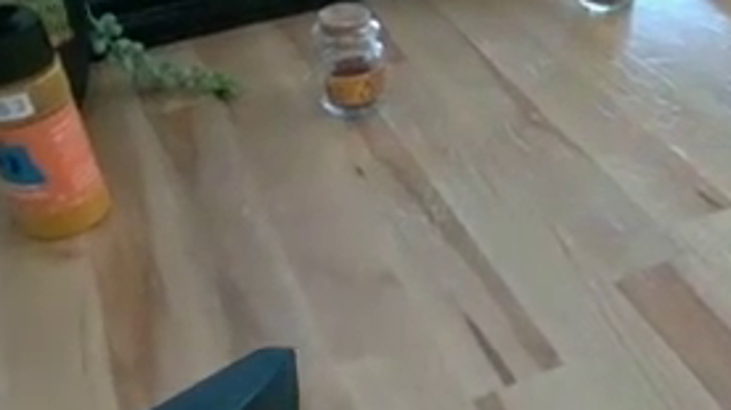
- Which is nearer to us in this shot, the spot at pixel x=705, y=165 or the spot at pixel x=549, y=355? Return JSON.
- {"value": "spot at pixel x=549, y=355"}
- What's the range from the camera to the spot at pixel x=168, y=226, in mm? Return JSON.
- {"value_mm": 465}
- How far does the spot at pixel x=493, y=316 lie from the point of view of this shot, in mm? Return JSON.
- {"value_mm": 381}
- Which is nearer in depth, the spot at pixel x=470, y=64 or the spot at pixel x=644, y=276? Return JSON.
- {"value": "spot at pixel x=644, y=276"}
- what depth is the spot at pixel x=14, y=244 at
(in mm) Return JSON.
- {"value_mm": 468}
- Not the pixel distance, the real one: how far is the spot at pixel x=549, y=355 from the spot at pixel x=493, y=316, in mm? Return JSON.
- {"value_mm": 34}
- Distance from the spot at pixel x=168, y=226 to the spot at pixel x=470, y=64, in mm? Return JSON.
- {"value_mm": 226}
